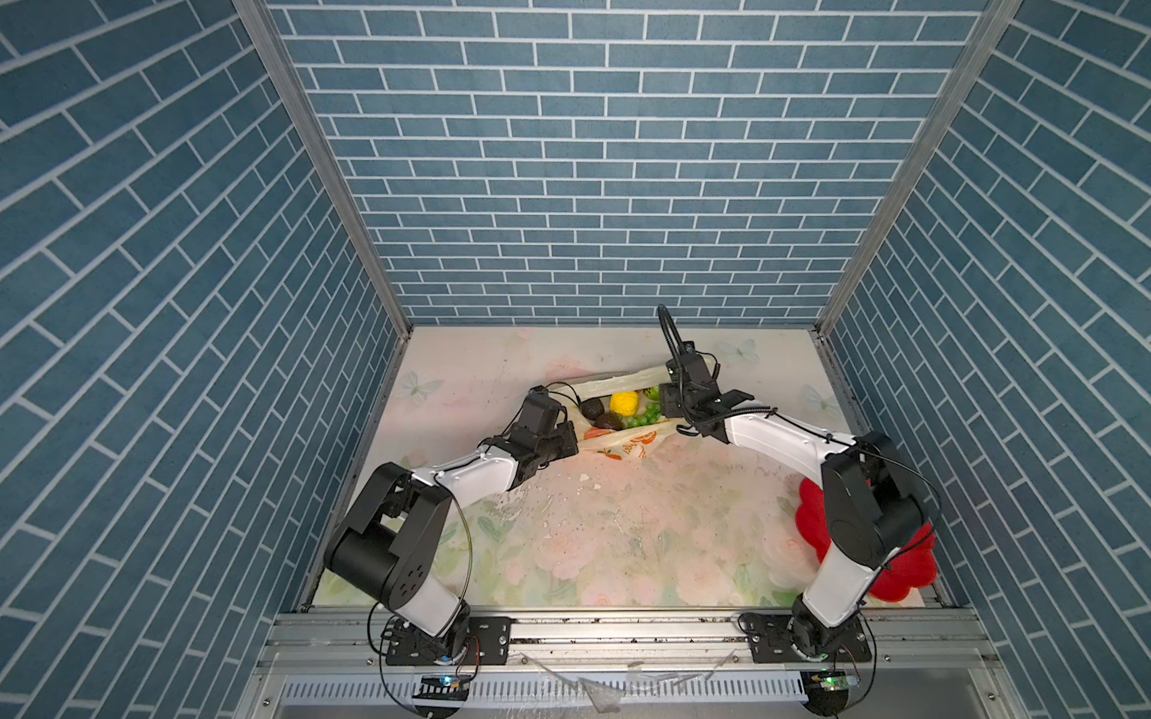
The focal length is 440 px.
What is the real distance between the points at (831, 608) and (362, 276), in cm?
115.3
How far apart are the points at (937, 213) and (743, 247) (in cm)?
37.8
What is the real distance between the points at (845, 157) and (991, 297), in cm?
39.0
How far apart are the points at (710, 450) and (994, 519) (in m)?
0.49
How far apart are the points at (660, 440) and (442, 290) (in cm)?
70.9
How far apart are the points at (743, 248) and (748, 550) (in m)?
0.69
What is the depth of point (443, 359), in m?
1.16
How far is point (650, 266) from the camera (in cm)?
111.9
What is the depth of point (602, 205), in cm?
98.4
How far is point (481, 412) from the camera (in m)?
1.09
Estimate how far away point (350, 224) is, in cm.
99.3
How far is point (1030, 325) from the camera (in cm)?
67.7
